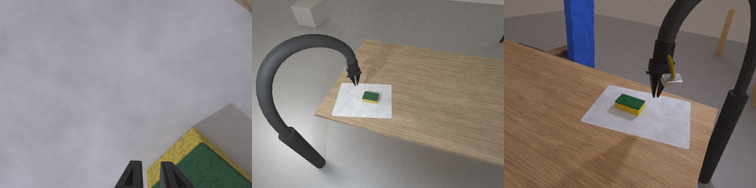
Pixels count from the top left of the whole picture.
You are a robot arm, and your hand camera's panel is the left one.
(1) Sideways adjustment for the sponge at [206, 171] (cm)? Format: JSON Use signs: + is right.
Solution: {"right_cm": 5.2}
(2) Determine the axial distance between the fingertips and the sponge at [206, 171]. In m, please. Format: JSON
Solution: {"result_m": 0.064}
